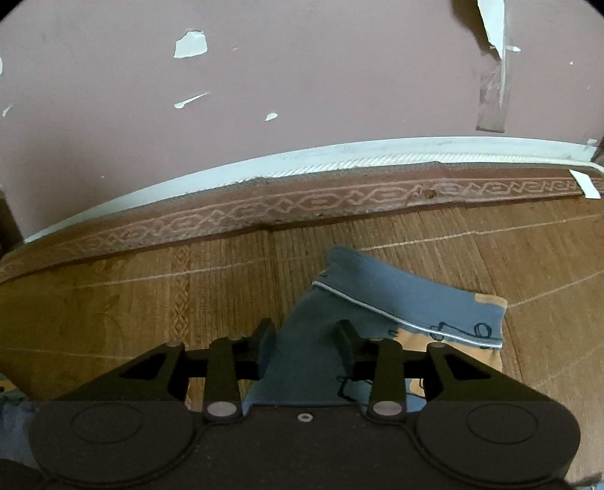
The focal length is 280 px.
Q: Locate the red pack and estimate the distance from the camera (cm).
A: Red pack not found
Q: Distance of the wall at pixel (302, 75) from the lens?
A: 18.5 centimeters
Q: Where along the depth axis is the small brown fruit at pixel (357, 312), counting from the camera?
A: Not visible
